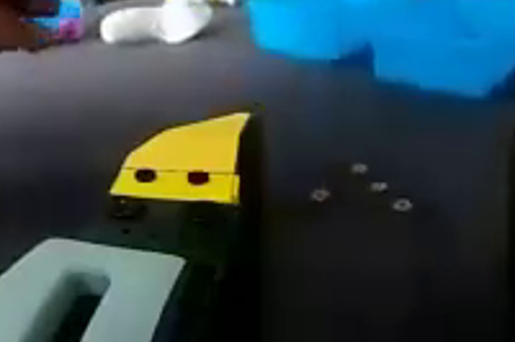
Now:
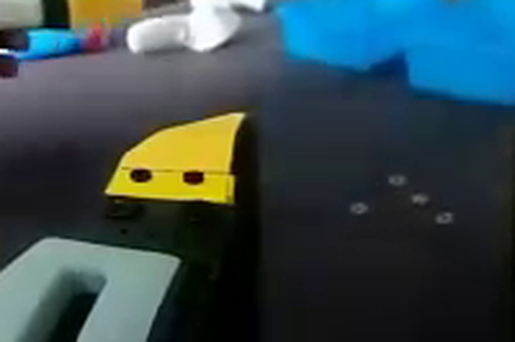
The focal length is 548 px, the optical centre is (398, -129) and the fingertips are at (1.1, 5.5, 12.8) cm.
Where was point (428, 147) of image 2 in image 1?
[404, 142]
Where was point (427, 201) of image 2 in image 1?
[384, 189]
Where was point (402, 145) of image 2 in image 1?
[378, 139]
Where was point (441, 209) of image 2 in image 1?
[398, 196]
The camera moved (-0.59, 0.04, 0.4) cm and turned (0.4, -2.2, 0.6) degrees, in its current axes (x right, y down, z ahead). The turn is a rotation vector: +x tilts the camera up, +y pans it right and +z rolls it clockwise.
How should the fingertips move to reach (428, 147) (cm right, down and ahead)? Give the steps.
Match in image 1: (404, 142)
Lens distortion: too large to triangulate
Depth by eye ≈ 34.1 cm
Right of the camera ≈ 2.1 cm
Down from the camera ≈ 19.0 cm
From the fingertips = (right, down, depth) - fingertips = (2.1, 19.0, 34.1) - (1.1, 5.5, 12.8) = (1.0, 13.5, 21.3) cm
Between the fingers? no
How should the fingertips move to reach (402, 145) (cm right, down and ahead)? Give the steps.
Match in image 1: (378, 139)
Lens distortion: too large to triangulate
Depth by eye ≈ 34.6 cm
Right of the camera ≈ 0.3 cm
Down from the camera ≈ 19.0 cm
From the fingertips = (right, down, depth) - fingertips = (0.3, 19.0, 34.6) - (1.1, 5.5, 12.8) = (-0.8, 13.5, 21.8) cm
Between the fingers? no
